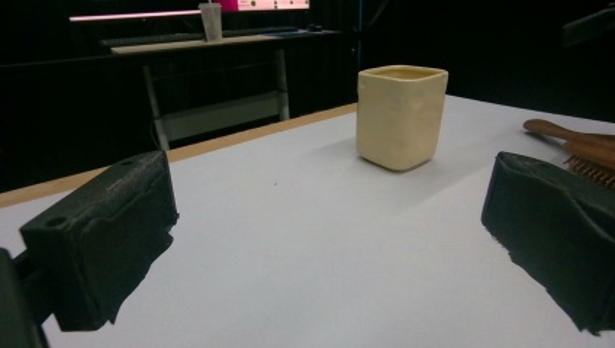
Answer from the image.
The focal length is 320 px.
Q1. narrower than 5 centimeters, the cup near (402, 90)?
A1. No

